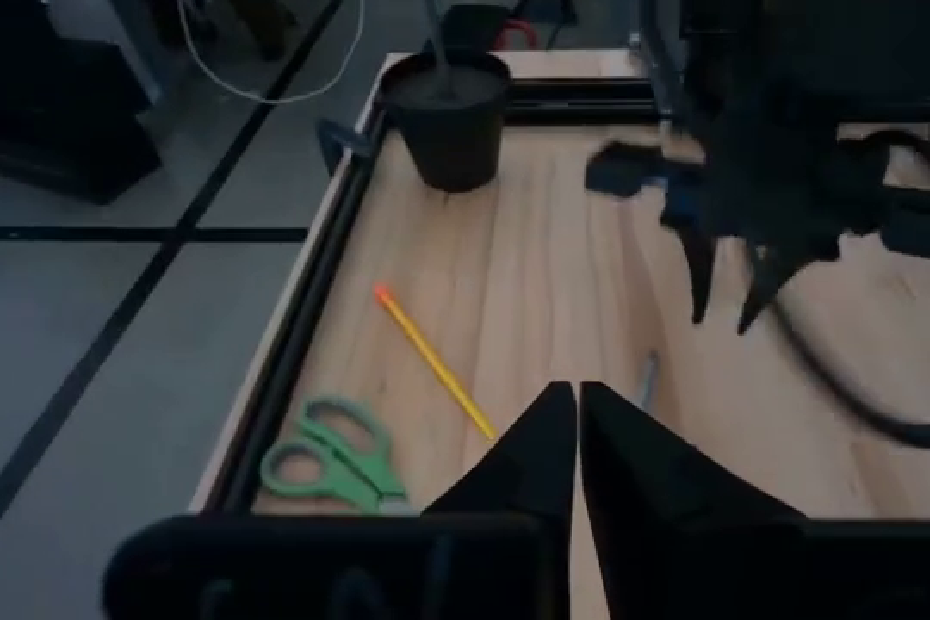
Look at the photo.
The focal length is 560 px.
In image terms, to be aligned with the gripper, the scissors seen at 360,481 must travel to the right.
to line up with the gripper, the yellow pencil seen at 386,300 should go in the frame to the right.
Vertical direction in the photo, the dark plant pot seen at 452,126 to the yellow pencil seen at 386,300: down.
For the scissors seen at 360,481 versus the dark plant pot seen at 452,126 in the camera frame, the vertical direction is down.
